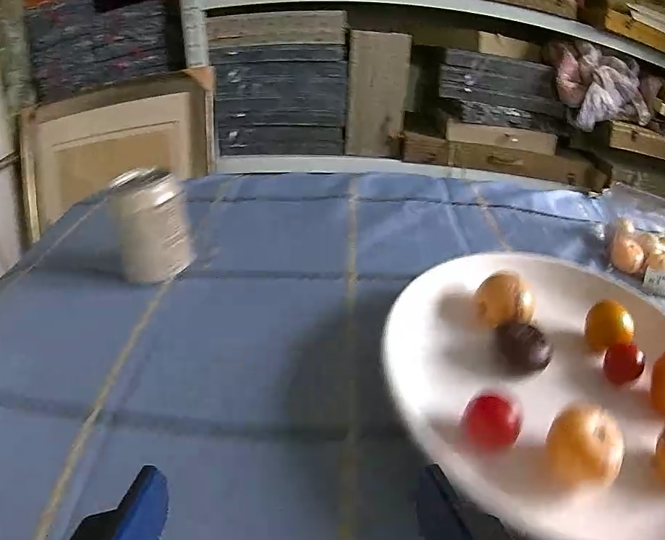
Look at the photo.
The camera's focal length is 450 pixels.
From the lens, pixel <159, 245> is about 35 cm away.
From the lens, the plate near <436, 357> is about 28 cm away.
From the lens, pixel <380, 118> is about 129 cm away.
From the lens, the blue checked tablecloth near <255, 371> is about 28 cm away.
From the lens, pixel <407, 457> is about 22 cm away.
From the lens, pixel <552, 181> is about 128 cm away.
